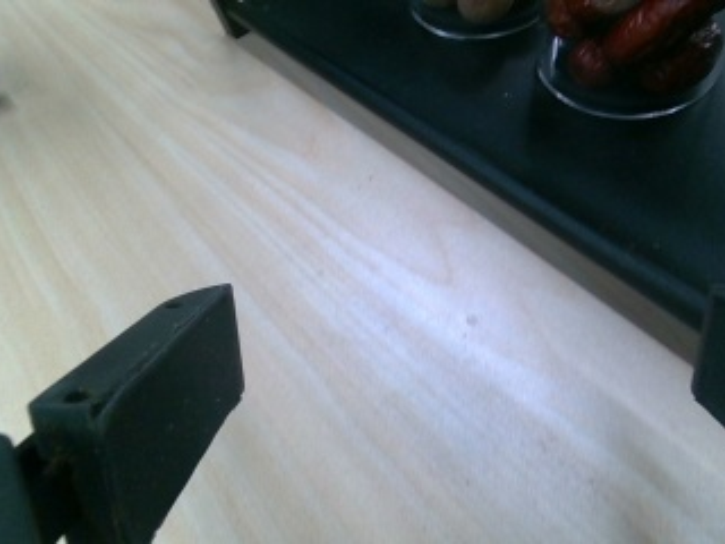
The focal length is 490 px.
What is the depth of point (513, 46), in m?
0.20
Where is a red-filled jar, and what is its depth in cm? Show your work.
Position in the image: (633, 57)
Opposite edges: (540, 60), (721, 60)
Span in pixels = 721 − 540 = 181 px
True span ≈ 6.0 cm
Depth = focal length × true span / span in pixels = 490 × 6.0 / 181 = 16.2 cm
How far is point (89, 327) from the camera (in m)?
0.16
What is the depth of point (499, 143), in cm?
17.0
